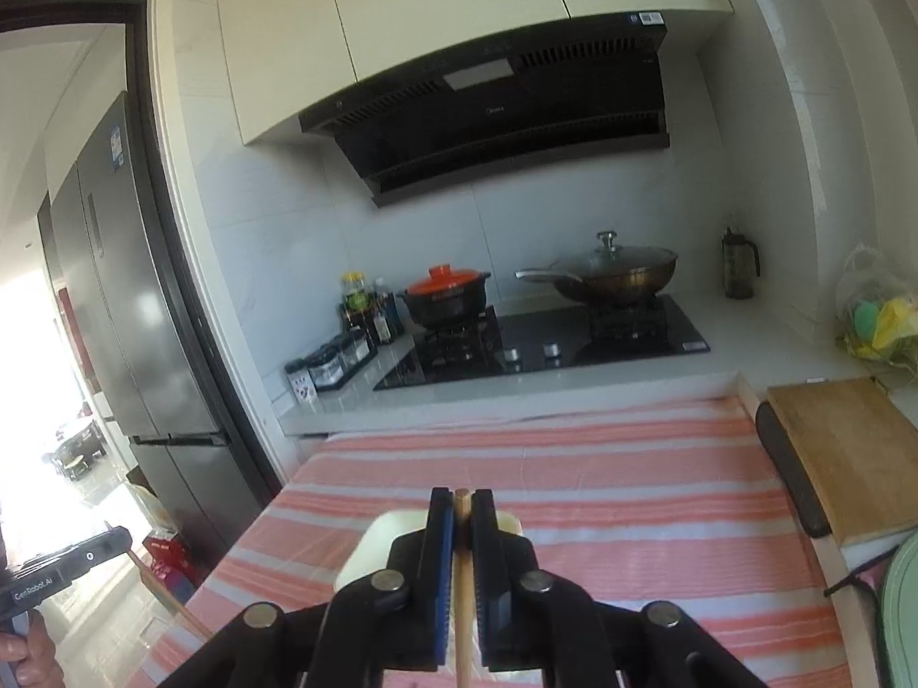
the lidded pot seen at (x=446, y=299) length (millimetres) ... 221
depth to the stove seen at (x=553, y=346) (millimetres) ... 838
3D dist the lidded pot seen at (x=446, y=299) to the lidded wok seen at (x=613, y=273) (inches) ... 15.7
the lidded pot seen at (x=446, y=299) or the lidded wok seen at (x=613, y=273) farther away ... lidded pot
